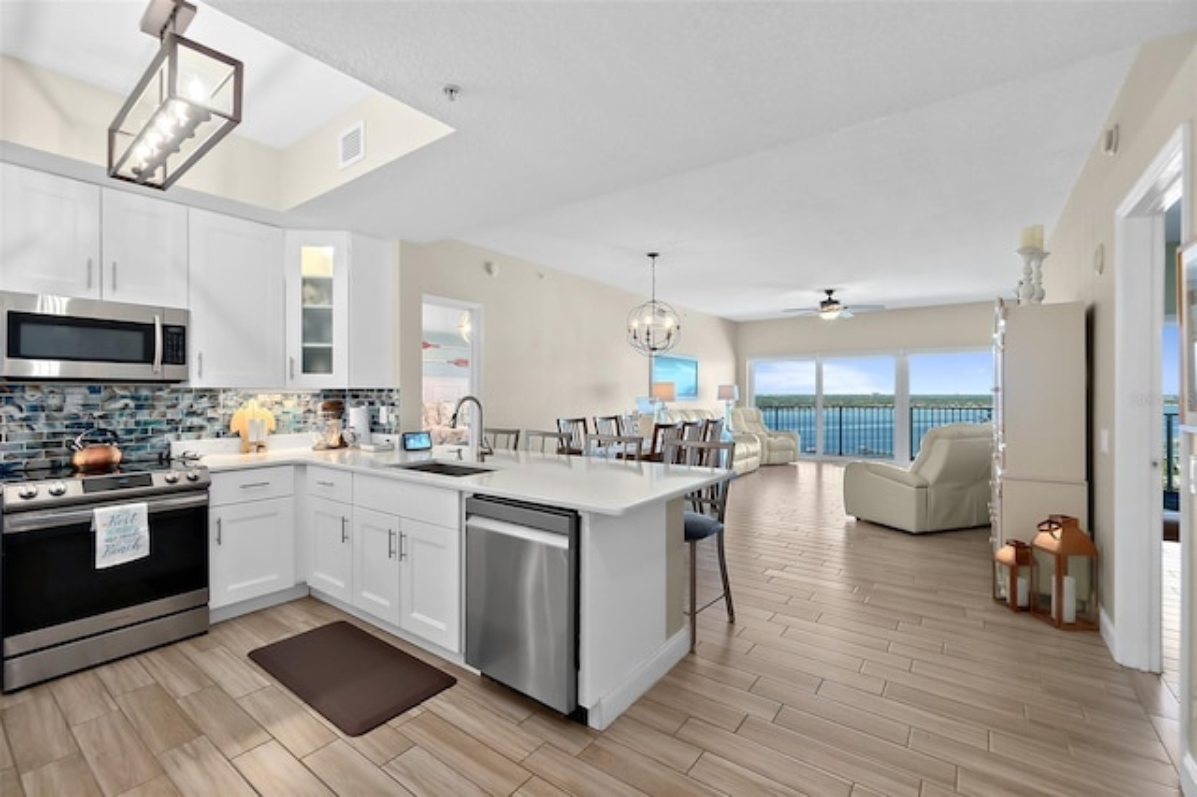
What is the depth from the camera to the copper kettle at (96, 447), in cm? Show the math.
Edges: (71, 450), (121, 450)
Actual size across the view ≈ 27.4 cm
Size in pixels = 121 − 71 = 50 px
Focal length ≈ 540 px
Distance from the camera = focal length × actual size ÷ size in pixels = 540 × 27.4 ÷ 50 = 295.9 cm
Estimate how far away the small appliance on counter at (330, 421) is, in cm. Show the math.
Edges: (330, 398), (330, 449)
Actual size across the view ≈ 38.2 cm
Size in pixels = 449 − 398 = 51 px
Distance from the camera = focal length × actual size ÷ size in pixels = 540 × 38.2 ÷ 51 = 404.5 cm
